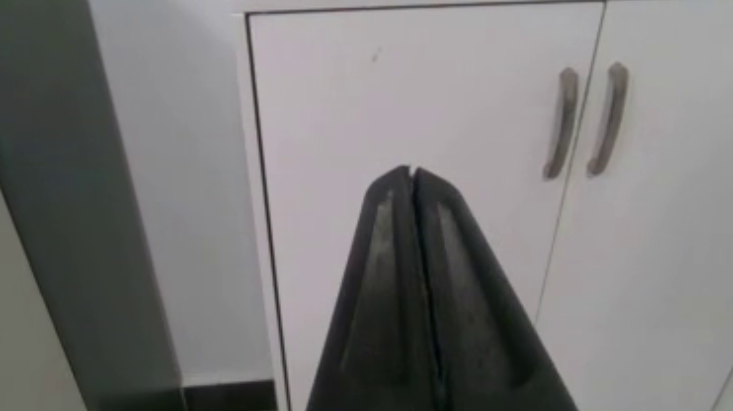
measured depth of the handles at pixel column 611, row 121: 19.0 inches
distance camera to the surface at column 538, row 157: 19.8 inches
depth to the surface at column 633, row 234: 22.1 inches
closest between the surface at column 230, row 119 and the surface at column 74, row 311: the surface at column 74, row 311
farther object (the surface at column 609, row 295 | the surface at column 38, row 240): the surface at column 609, row 295
the surface at column 230, row 119 distance from the handles at pixel column 611, row 121: 16.5 inches
camera depth of the surface at column 2, row 145: 17.7 inches
